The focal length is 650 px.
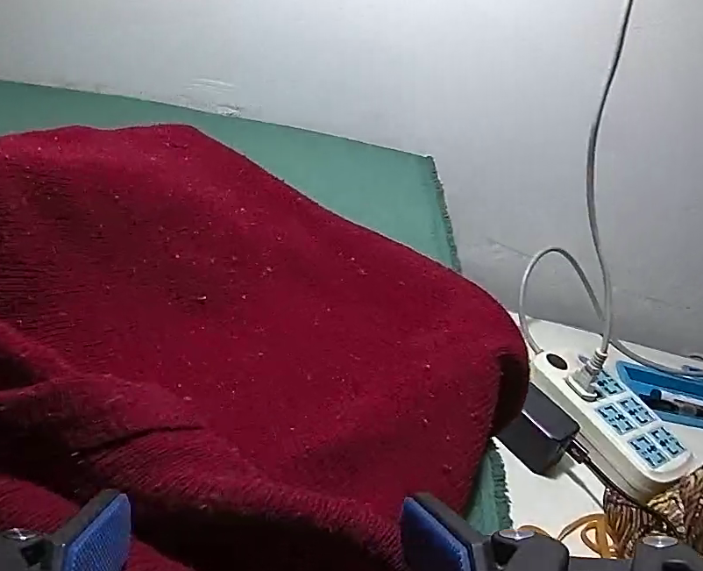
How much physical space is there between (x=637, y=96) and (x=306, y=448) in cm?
54.7

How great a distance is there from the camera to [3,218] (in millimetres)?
259

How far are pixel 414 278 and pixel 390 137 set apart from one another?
0.351 meters

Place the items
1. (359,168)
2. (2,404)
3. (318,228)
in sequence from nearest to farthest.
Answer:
(2,404), (318,228), (359,168)

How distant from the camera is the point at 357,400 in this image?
0.267m

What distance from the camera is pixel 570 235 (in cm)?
68.6

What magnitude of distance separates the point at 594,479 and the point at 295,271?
311 mm

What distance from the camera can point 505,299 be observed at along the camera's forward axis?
720mm

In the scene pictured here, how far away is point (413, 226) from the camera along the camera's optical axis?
0.487m

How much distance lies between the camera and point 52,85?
0.627 m

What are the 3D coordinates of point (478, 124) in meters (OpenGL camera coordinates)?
(0.130, 0.162, -0.638)

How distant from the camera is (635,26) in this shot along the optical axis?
575 millimetres

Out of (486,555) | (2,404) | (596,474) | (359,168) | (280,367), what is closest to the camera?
(486,555)

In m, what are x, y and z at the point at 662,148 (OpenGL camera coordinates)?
(0.334, 0.150, -0.632)

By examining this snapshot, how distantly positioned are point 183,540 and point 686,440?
0.584 meters

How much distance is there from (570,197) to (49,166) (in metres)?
0.537

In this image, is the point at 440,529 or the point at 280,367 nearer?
the point at 440,529

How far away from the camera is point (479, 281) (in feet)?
2.337

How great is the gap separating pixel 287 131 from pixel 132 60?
179 millimetres

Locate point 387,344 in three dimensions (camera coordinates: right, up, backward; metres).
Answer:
(0.017, -0.027, -0.298)

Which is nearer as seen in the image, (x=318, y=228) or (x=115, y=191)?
(x=115, y=191)

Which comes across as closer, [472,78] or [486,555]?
[486,555]

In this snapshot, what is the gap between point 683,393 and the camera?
2.136 feet
